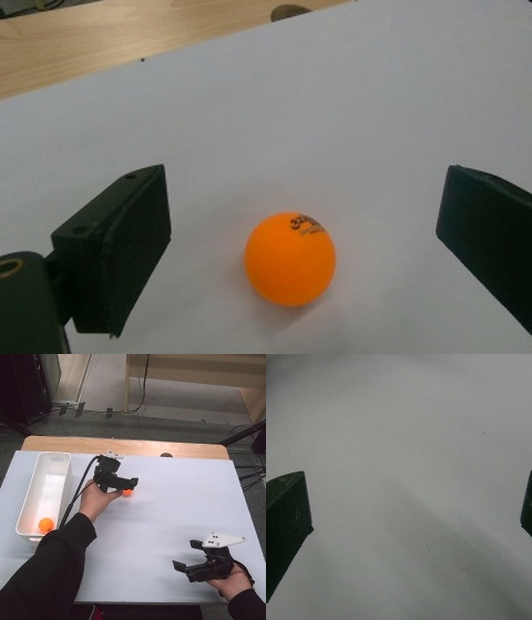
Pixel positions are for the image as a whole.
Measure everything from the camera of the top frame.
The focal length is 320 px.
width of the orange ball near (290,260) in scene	4cm
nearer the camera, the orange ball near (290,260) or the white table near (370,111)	The orange ball
